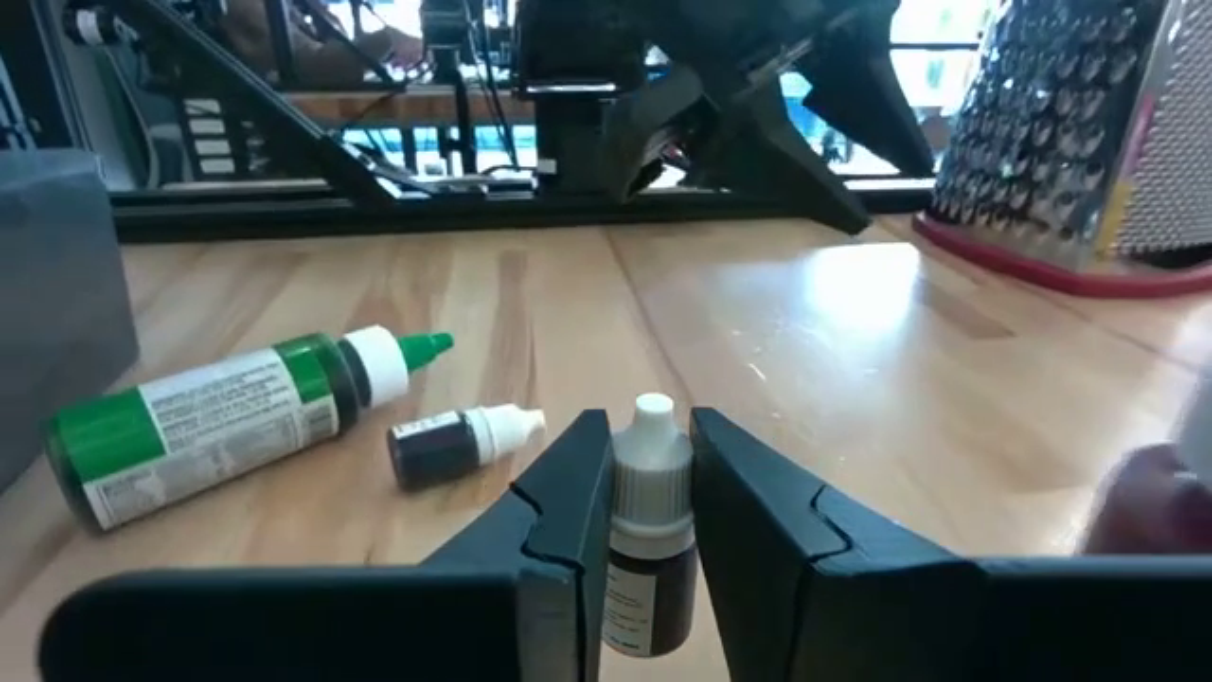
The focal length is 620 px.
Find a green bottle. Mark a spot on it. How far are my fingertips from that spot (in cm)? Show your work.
Where the fingertips would meet: at (661, 440), depth: about 10.9 cm
Green bottle: at (148, 444), depth: about 16.4 cm
Ahead = object depth - fingertip depth = 16.4 - 10.9 = 5.5 cm
Right of the fingertips: about -13.2 cm
Down from the fingertips: about 1.1 cm
Distance = sqrt(ahead^2 + right^2 + down^2) = sqrt(5.5^2 + (-13.2)^2 + 1.1^2) = 14.3 cm
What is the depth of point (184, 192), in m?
0.45
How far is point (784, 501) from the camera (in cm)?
7.1
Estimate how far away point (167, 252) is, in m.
0.39
